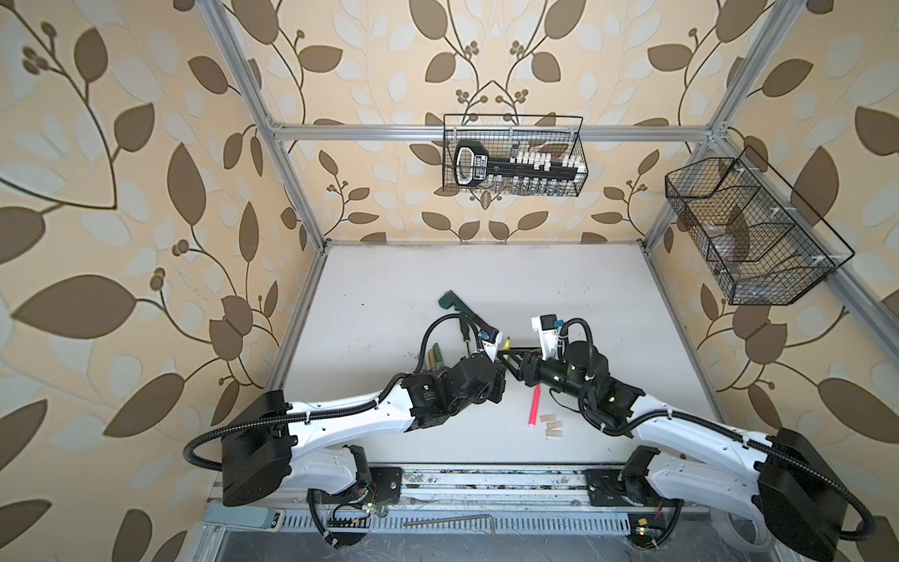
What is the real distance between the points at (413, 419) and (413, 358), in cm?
42.5
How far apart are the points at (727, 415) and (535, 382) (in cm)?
58.7
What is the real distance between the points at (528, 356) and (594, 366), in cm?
14.2
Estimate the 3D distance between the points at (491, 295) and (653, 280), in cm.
53.3
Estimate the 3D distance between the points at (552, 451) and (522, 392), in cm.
15.0
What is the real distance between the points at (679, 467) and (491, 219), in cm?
84.4
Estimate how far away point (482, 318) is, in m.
1.024
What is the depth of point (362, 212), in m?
1.163
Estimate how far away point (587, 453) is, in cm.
80.7
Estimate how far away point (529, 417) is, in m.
0.846
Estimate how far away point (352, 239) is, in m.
1.265
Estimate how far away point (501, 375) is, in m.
0.663
